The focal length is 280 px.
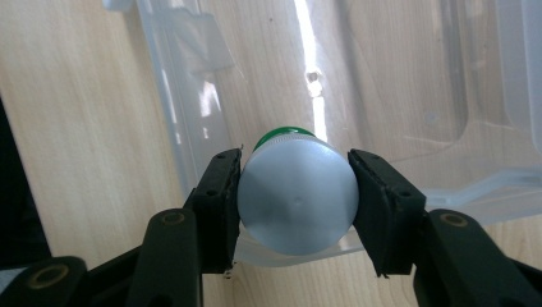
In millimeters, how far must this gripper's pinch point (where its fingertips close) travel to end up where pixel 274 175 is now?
26

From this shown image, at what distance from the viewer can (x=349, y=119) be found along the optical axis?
199 millimetres

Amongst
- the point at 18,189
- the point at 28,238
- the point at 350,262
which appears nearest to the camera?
the point at 350,262

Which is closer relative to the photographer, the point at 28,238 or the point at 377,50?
the point at 377,50

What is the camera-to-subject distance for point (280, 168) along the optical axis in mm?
87

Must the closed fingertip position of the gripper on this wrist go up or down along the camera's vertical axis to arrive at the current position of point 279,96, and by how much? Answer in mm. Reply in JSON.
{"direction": "up", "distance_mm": 49}

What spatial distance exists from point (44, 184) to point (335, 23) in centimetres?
23.9

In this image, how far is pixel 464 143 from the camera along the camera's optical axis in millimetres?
203

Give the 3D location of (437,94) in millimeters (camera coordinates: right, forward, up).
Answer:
(121, 198, 43)

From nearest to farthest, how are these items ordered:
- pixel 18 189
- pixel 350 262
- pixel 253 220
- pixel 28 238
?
pixel 253 220
pixel 350 262
pixel 18 189
pixel 28 238

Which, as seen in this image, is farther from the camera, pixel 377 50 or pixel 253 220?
pixel 377 50

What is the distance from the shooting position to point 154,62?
7.54 inches

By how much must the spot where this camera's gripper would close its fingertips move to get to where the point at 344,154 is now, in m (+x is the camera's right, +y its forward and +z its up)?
(0.045, 0.090, 0.008)

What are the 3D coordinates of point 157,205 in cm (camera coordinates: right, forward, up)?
(-8.3, 20.4, -3.8)

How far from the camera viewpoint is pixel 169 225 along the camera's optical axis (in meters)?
0.067

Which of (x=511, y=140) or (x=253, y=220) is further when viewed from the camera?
(x=511, y=140)

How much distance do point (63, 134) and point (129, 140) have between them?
48 millimetres

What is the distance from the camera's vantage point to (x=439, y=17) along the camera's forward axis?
19.1cm

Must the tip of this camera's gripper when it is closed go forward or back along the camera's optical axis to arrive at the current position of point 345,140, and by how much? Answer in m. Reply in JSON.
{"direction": "forward", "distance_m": 0.089}

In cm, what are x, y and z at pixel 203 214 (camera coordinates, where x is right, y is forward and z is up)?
(-1.8, 7.4, -1.6)

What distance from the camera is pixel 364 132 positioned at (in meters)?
0.200

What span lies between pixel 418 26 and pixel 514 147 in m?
0.115

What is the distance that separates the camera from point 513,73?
0.197m

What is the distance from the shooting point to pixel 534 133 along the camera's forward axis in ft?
0.665

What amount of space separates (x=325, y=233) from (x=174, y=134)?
14.4cm

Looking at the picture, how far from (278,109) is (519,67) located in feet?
0.575
